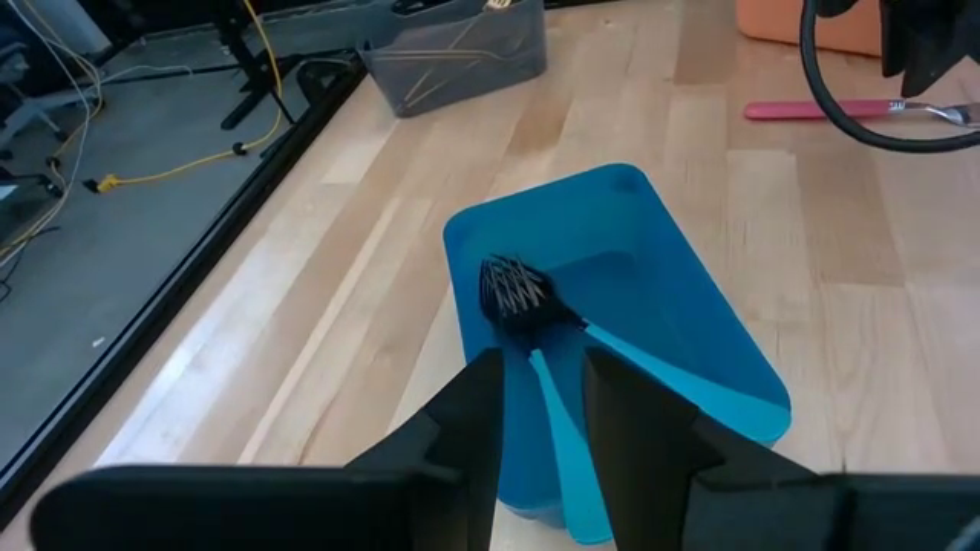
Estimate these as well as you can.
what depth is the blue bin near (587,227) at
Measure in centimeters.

33.3 cm

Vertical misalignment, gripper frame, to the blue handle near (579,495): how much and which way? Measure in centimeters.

8.8 cm down

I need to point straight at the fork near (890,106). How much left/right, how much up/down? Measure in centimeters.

28.9 cm to the right, then 5.3 cm up

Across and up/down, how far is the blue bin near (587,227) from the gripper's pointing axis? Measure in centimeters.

5.1 cm to the right, then 2.4 cm down

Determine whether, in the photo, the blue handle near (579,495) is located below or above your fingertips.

below

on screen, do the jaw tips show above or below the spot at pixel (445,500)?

above

